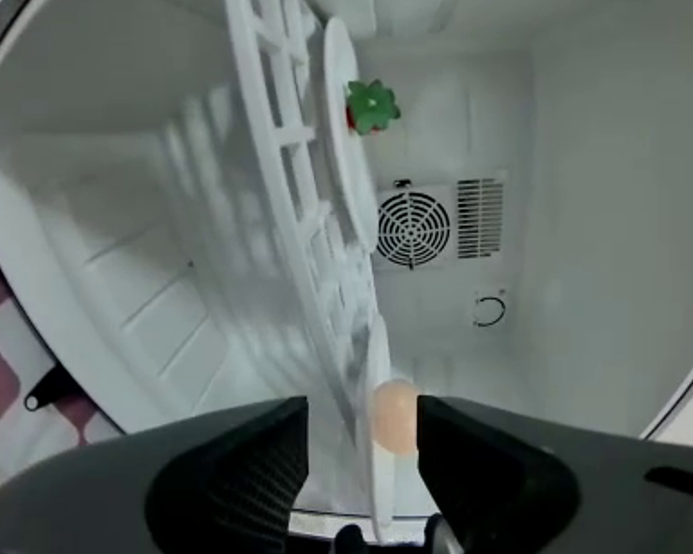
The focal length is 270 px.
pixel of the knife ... Not in this picture
estimated depth of the surface at (x=322, y=493) ... 22.8 cm
the round fan grille z distance from camera ... 26.5 cm
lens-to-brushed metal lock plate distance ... Not found
